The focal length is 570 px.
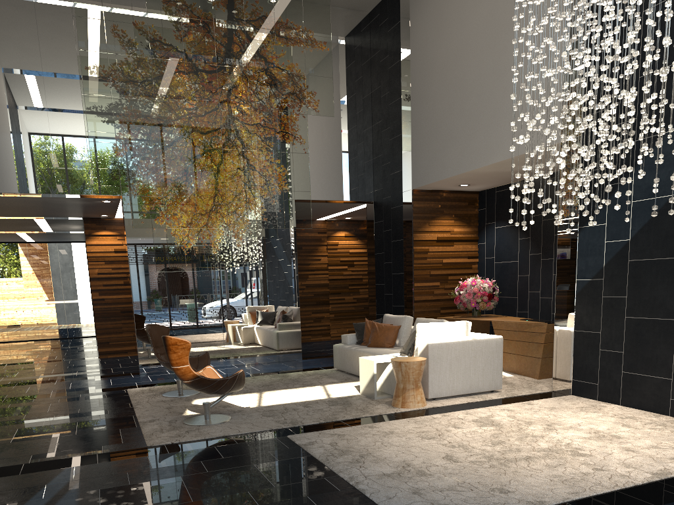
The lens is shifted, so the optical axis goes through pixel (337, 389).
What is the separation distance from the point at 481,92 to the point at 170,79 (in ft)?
14.0

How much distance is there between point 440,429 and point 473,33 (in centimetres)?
551

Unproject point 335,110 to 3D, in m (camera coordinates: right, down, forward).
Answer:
(-0.03, -4.84, 9.84)

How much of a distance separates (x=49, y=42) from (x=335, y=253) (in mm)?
6883

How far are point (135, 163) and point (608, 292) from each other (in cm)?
636

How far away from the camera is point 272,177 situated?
869 centimetres

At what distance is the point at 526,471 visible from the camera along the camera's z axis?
401 cm

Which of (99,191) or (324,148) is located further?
(324,148)

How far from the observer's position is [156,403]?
22.5 ft

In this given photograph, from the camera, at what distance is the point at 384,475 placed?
13.2ft

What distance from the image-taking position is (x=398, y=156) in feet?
30.9

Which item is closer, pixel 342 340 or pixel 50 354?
pixel 342 340

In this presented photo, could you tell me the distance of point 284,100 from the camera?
8574 mm

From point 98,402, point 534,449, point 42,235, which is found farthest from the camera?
point 42,235

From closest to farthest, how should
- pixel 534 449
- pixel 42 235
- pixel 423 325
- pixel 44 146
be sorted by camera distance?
1. pixel 534 449
2. pixel 423 325
3. pixel 44 146
4. pixel 42 235

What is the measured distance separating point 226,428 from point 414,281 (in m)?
5.06

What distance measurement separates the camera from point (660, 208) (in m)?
5.25

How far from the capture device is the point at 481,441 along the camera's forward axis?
188 inches

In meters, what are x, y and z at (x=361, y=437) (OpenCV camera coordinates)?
(0.22, 0.43, 5.04)

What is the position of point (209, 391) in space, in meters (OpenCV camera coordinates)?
(-1.28, 0.03, 5.72)

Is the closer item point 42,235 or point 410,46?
point 410,46

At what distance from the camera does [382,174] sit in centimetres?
998

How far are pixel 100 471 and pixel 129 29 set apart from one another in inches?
253
